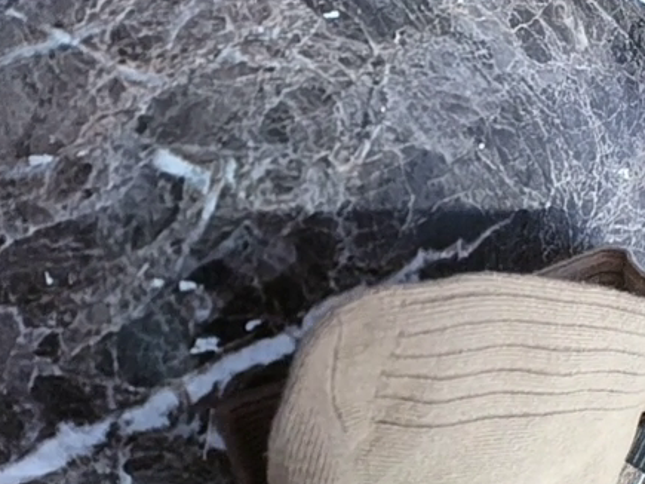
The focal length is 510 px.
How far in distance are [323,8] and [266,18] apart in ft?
0.045

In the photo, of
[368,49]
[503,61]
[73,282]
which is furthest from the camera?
[503,61]

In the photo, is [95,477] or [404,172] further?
[404,172]

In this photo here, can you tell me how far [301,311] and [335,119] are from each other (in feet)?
0.130

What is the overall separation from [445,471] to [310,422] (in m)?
0.045

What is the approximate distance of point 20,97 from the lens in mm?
73

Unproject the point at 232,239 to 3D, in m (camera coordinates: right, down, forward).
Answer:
(-0.017, 0.000, 0.094)

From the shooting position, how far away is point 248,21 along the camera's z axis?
92mm

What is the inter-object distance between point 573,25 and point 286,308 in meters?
0.129

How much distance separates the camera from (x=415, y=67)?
0.112 metres

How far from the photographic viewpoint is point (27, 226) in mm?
76

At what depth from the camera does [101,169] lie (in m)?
0.081

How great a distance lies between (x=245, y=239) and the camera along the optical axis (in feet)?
0.313

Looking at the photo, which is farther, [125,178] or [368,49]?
[368,49]

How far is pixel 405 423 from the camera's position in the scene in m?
0.101

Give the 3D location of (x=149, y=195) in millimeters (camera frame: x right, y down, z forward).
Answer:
(-30, -8, 86)

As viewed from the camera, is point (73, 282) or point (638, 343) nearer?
point (73, 282)

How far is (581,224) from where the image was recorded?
0.492ft

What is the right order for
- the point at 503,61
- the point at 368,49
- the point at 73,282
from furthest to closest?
the point at 503,61
the point at 368,49
the point at 73,282

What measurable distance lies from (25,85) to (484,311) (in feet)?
0.318

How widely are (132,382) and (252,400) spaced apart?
2.4cm

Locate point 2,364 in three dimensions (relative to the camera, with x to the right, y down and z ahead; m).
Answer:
(-0.055, 0.021, 0.074)

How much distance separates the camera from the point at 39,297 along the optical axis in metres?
0.077
